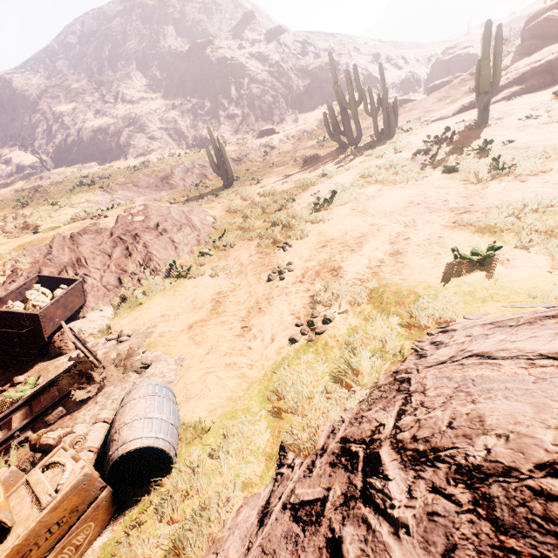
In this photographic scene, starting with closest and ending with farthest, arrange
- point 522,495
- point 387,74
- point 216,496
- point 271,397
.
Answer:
1. point 522,495
2. point 216,496
3. point 271,397
4. point 387,74

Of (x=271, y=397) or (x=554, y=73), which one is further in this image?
(x=554, y=73)

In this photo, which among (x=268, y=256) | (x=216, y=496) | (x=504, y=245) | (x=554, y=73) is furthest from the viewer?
(x=554, y=73)

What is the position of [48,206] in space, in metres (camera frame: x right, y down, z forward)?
(-14.44, -4.56, 17.47)

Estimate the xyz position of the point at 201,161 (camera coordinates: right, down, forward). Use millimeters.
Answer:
(-7631, -11598, 27594)

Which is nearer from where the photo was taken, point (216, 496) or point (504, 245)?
point (216, 496)

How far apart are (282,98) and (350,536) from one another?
5340 cm

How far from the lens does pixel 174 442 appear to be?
295 cm

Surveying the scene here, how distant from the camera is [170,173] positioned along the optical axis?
1006 inches

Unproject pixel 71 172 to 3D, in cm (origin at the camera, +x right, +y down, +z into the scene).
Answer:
(-3140, -1620, 4231)

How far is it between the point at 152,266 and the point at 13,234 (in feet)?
21.7

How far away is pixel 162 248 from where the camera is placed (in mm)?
9406

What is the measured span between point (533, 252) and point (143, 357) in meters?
6.40

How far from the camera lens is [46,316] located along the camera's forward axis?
5672mm

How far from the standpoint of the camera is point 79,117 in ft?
175

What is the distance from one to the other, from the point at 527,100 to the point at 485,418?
18.3 metres

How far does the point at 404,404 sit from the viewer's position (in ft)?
5.70

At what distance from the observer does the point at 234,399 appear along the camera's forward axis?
355 centimetres

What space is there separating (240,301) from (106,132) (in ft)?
184

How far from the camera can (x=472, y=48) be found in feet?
121

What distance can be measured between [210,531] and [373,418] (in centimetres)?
139

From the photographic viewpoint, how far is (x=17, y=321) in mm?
5480

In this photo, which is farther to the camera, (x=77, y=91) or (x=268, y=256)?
(x=77, y=91)
